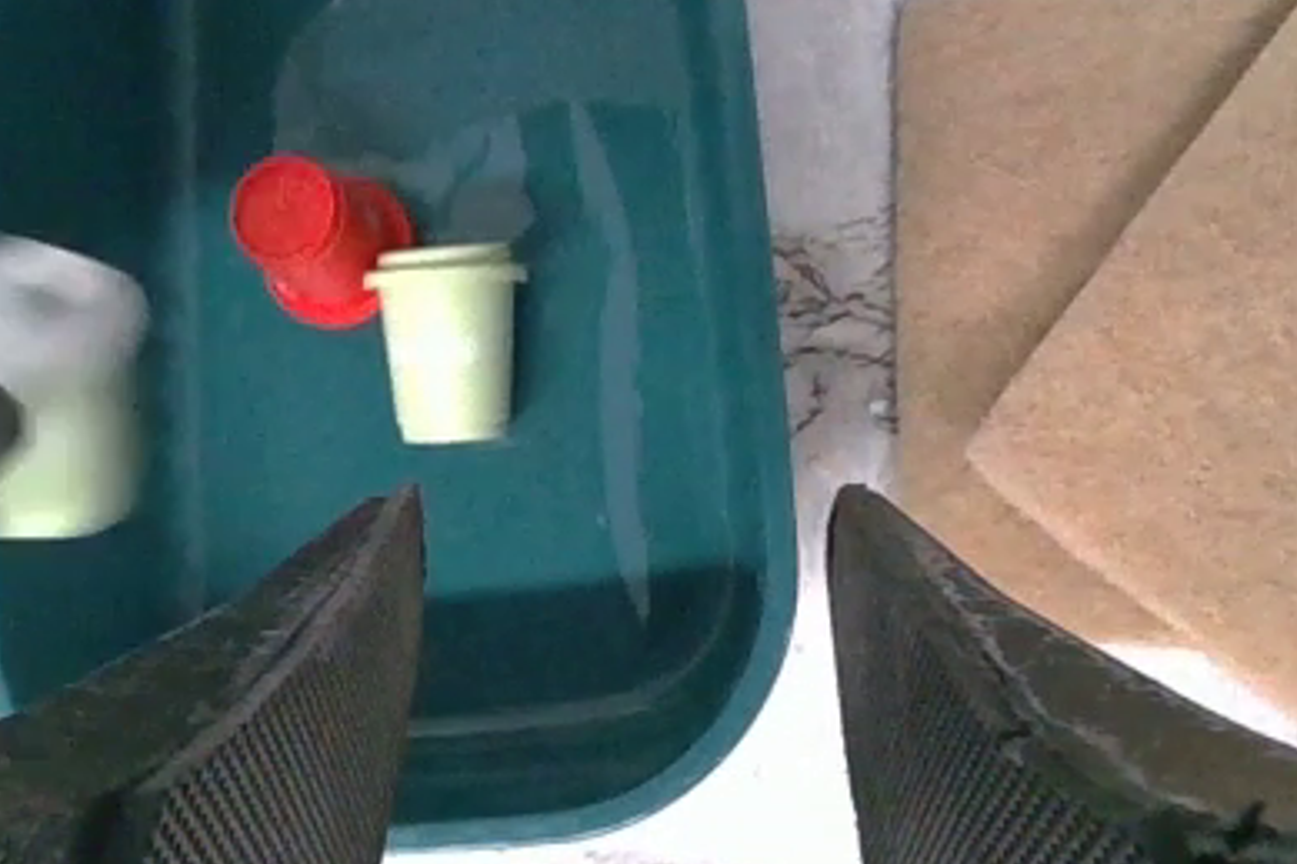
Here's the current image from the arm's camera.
> What's the grasp width for the red pod located at (x=315, y=228) in mm? No need to be exact.
33 millimeters
> Could you estimate how far the red pod located at (x=315, y=228) is from the camera in mm? No need to be exact.
280 millimeters
